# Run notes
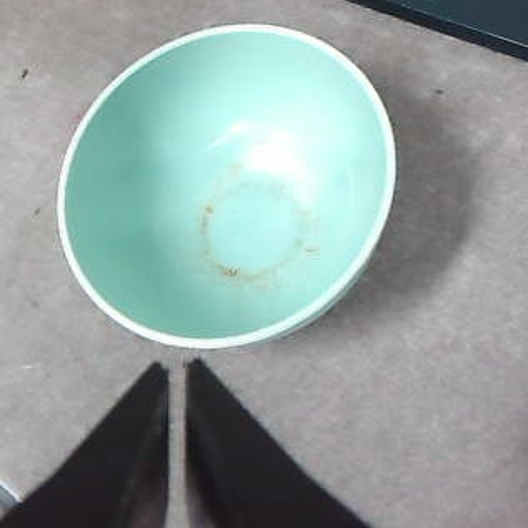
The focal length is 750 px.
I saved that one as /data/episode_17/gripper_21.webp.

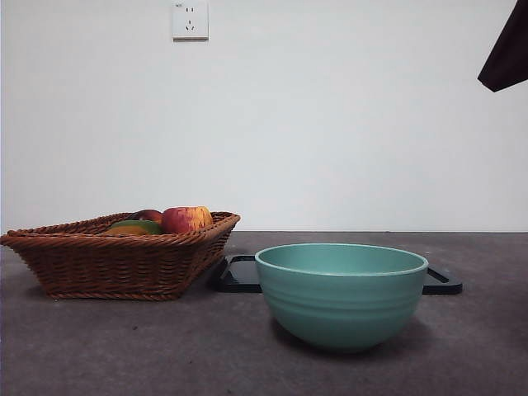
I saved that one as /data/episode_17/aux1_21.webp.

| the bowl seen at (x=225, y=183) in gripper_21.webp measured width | 0.125 meters |
